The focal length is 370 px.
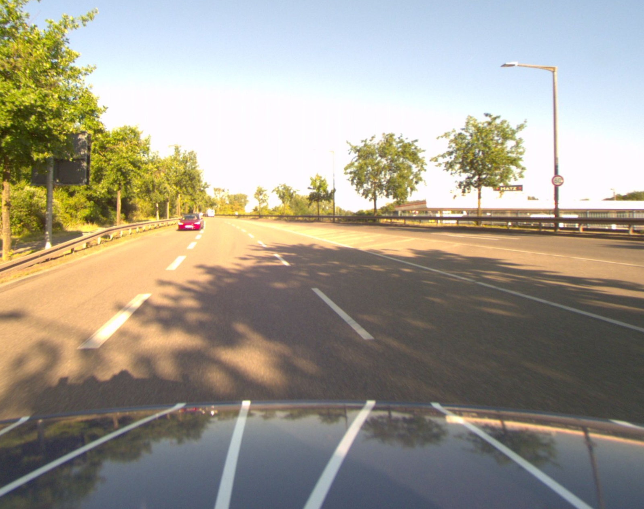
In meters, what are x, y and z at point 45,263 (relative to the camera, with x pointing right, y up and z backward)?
(-8.43, -0.33, -9.88)

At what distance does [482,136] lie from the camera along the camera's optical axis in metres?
25.0

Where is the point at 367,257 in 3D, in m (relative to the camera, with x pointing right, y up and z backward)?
(1.38, -0.05, -13.03)

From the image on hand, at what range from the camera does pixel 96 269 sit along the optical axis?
10254 millimetres

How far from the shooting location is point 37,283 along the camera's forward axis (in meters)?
8.07

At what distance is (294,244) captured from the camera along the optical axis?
17676 millimetres

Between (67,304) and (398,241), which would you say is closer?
(67,304)

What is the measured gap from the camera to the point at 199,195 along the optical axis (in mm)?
54285

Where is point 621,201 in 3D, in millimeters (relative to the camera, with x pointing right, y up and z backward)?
(33745, 6638, -50654)

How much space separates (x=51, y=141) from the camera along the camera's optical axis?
28.1 ft

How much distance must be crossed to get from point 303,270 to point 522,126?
20.2 m

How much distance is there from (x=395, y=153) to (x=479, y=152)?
1032 cm

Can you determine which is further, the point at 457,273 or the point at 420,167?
the point at 420,167

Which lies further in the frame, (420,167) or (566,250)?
(420,167)

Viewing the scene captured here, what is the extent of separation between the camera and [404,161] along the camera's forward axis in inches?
1381

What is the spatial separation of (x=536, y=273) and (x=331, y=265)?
481cm

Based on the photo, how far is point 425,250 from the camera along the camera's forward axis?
583 inches

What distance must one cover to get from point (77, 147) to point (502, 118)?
23436 millimetres

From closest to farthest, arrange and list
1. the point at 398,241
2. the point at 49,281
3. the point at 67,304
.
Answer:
the point at 67,304, the point at 49,281, the point at 398,241

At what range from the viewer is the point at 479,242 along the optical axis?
18.0 m

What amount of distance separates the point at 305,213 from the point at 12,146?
178ft

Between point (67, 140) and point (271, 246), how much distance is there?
30.5 ft

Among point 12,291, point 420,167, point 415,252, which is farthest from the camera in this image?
point 420,167
